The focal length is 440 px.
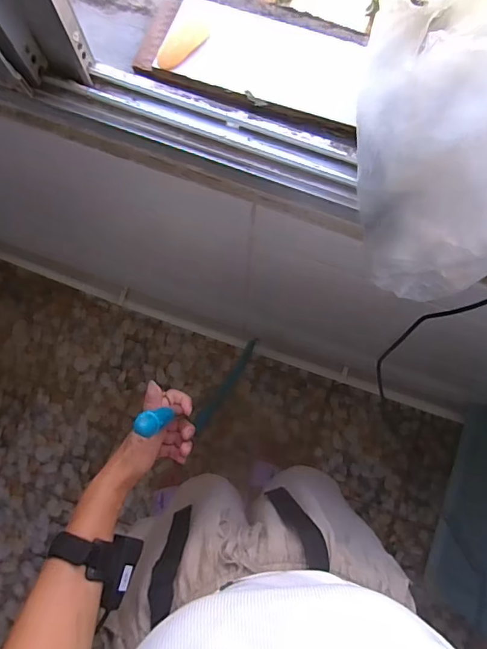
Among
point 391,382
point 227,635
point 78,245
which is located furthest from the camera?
point 78,245

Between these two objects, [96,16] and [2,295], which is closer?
[96,16]

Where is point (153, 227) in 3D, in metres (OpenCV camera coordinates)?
(-0.301, -0.328, 1.498)

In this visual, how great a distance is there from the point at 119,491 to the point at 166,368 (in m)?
1.078

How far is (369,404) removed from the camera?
151.4 cm

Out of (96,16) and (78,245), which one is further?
(78,245)

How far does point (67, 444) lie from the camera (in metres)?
1.500

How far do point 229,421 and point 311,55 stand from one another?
4.010ft

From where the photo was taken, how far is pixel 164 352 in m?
1.560

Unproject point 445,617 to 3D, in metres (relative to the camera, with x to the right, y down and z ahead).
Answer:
(0.699, 1.013, 1.536)

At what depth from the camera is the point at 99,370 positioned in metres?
1.534

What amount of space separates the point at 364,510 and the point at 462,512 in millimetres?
417

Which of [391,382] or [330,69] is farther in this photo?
[391,382]

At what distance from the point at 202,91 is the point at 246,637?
20.04 inches

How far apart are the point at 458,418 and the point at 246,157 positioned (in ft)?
3.358

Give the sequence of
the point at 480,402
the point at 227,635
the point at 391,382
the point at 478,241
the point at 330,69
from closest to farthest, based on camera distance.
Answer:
the point at 227,635 < the point at 478,241 < the point at 330,69 < the point at 480,402 < the point at 391,382

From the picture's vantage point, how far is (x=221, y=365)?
1.545 metres

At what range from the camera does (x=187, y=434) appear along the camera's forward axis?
562 millimetres

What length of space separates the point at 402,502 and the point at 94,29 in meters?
1.518

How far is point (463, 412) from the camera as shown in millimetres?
1184

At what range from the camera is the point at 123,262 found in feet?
4.955

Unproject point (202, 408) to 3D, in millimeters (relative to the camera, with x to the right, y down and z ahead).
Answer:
(-140, 290, 1535)

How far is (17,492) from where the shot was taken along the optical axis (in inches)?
58.04
